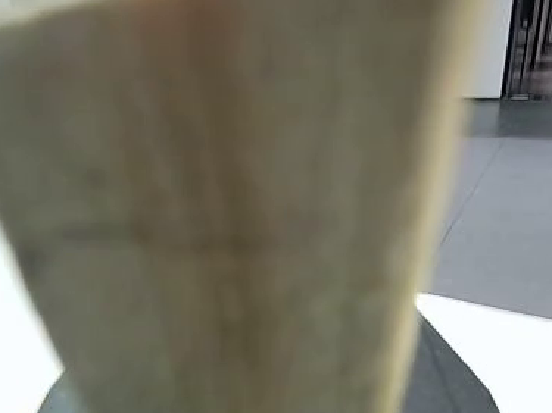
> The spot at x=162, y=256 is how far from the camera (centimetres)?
5.0
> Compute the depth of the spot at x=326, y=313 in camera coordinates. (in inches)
2.0
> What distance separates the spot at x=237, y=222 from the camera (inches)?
1.9
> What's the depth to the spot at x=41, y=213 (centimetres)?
4.8
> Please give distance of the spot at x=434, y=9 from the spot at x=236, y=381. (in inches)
1.8
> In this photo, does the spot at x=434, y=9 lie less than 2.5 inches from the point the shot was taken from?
yes
